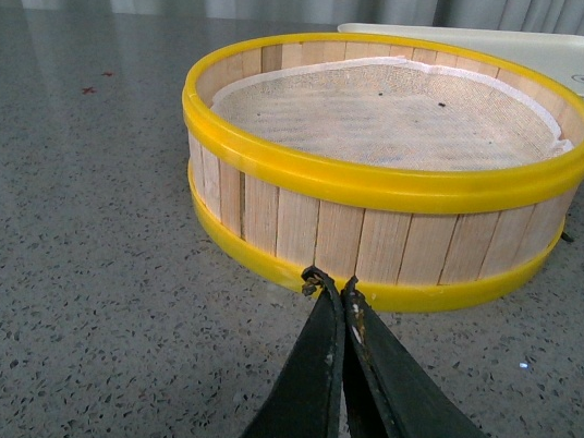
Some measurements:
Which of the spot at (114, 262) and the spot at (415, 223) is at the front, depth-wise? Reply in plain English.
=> The spot at (415, 223) is nearer.
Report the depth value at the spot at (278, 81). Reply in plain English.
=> Its depth is about 32.1 cm.
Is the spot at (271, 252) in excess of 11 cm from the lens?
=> Yes
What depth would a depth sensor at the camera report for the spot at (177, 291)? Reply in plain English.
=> 19.3 cm from the camera.
